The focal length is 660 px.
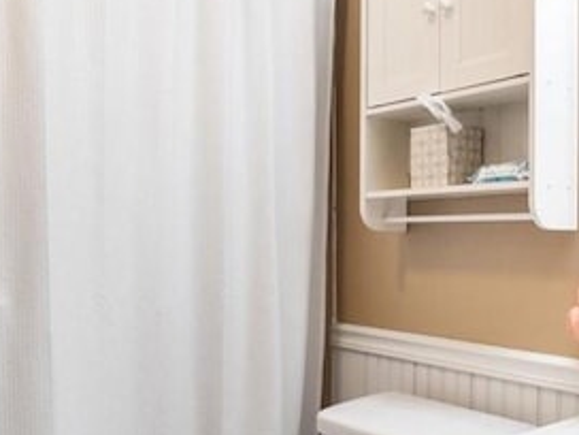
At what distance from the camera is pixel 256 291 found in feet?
5.80

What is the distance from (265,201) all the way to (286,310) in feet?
1.02

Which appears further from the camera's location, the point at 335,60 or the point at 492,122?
the point at 335,60

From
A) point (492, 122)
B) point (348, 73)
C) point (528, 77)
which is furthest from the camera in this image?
point (348, 73)

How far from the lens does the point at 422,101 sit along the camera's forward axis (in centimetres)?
149

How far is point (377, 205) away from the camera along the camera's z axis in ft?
5.65

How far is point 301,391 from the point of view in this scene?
1841 mm

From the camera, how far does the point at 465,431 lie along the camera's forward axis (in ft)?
4.40

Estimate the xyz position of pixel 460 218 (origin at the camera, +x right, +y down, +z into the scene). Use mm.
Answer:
(394, 4, 1476)

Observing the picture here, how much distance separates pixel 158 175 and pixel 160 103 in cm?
18

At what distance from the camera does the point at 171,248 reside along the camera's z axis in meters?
1.64

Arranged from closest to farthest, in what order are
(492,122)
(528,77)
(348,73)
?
(528,77) < (492,122) < (348,73)

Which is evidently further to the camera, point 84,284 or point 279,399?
point 279,399

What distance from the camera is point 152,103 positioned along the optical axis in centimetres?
163

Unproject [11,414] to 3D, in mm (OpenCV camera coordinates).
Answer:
(-578, 416, 1410)

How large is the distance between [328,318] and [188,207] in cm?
61

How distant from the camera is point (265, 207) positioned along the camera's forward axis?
177 centimetres

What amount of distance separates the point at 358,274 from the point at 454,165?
524 millimetres

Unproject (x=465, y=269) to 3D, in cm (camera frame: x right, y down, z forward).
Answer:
(44, 13, 159)

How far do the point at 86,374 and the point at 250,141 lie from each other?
0.71 m

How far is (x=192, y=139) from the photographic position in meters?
1.69

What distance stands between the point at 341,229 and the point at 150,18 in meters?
0.80

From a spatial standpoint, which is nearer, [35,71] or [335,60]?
[35,71]
